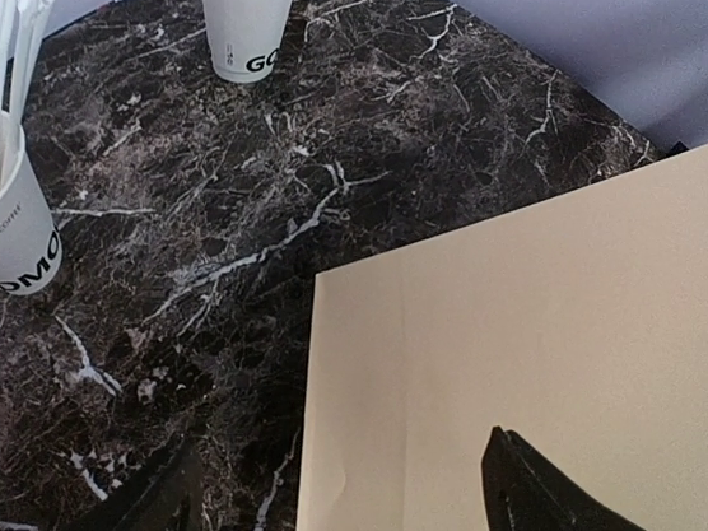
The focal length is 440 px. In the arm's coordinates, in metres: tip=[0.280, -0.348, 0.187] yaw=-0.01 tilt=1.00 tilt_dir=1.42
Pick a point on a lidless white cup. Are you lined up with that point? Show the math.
Lidless white cup: at (241, 24)
Spot straight below the gripper: (281, 470)
Offset right in the image ≈ -0.061 m
Offset up in the image ≈ 0.316 m
Image right, in the arm's axes = (cos(yaw), sin(yaw)) = (cos(-0.01), sin(-0.01)) = (1.000, -0.010)
Image up, in the arm's axes = (-sin(yaw), cos(yaw)) = (0.010, 1.000)
Move = offset right · image right + offset up · image up = -0.061 · (1.000, -0.010) + 0.316 · (0.010, 1.000) = (-0.058, 0.317) m
Goal = tip + move = (0.280, -0.348) + (-0.058, 0.317) = (0.222, -0.031) m
Distance to move = √((-0.058)² + 0.317²) = 0.322 m
Lined up (within 0.02 m)? 0.322 ≥ 0.02, so no
